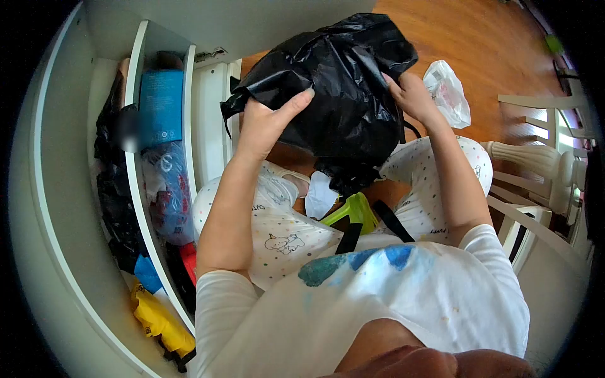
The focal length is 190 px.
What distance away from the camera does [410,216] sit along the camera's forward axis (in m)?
0.369

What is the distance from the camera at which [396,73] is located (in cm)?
24.8

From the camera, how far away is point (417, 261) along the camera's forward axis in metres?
0.201

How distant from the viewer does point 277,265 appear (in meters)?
0.349

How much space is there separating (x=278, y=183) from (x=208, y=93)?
0.423 metres

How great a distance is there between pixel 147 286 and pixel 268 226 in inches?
14.90

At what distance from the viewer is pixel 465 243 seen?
8.31 inches

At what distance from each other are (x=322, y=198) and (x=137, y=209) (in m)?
0.605

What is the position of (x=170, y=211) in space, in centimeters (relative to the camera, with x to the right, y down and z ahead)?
(-36.4, 4.3, 42.9)

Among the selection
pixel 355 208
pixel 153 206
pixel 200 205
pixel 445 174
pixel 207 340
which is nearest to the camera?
pixel 207 340

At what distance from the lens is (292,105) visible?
0.208m

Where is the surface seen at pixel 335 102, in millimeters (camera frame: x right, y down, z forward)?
(42, -127, 242)

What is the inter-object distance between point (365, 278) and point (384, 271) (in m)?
0.029

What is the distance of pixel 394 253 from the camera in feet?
0.771

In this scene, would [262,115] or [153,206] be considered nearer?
[262,115]

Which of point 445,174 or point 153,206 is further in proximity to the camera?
point 153,206

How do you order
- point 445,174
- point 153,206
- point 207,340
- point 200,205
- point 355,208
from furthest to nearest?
point 355,208, point 153,206, point 200,205, point 445,174, point 207,340

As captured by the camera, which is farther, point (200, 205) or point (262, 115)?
point (200, 205)

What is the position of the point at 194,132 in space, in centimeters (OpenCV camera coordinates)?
(-39.9, -22.9, 59.2)

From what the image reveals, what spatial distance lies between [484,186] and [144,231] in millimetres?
653

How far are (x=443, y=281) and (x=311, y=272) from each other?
0.177 m

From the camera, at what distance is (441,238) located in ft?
1.039

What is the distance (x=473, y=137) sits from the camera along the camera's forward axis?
58.1cm
